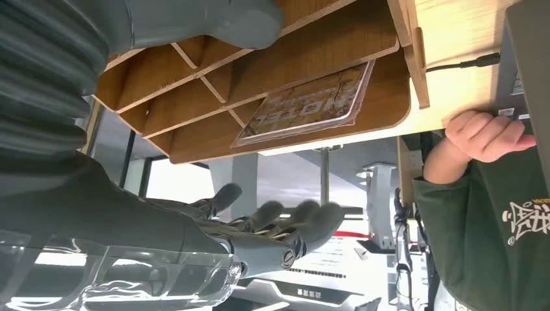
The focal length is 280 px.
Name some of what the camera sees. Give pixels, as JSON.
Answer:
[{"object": "brown printed card", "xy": [305, 107]}, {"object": "wooden slotted holder", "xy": [312, 45]}]

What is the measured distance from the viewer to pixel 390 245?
2.127 m
